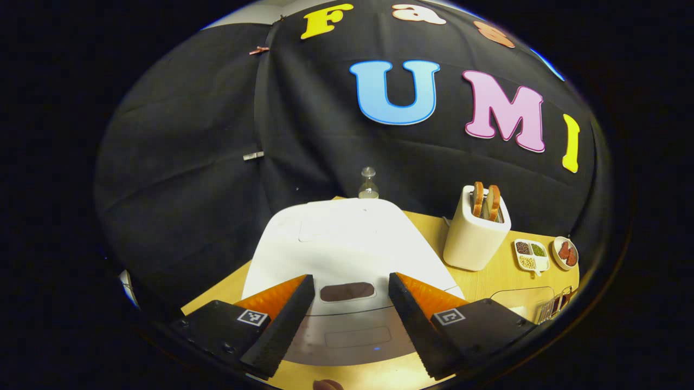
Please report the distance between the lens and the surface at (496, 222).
about 272 millimetres
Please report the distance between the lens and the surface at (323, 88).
about 564 millimetres
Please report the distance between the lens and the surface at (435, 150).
about 524 millimetres
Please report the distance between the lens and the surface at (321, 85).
about 560 millimetres
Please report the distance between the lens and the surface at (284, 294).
about 106 millimetres
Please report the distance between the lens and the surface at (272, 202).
about 902 millimetres
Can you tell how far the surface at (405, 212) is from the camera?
about 641 millimetres
